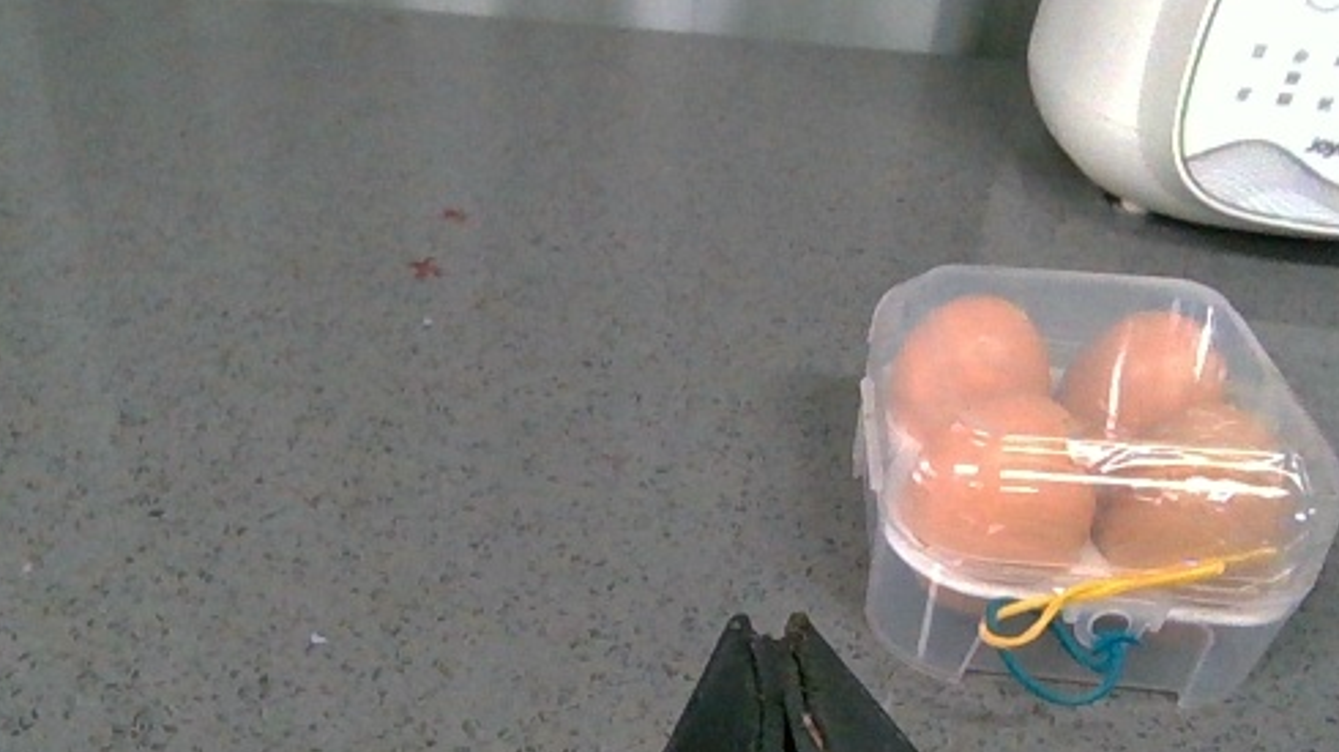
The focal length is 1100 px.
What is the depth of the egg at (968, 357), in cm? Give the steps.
Physical span ≈ 4.1 cm
Edges: (889, 383), (1040, 334)
Span in the image = sqrt((1040 - 889)^2 + (383 - 334)^2) = 159 px
Depth = focal length * physical span / span in the image = 1100 * 4.1 / 159 = 28.4 cm
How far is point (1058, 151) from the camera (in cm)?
56.2
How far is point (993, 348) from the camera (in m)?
0.271
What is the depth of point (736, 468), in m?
0.318
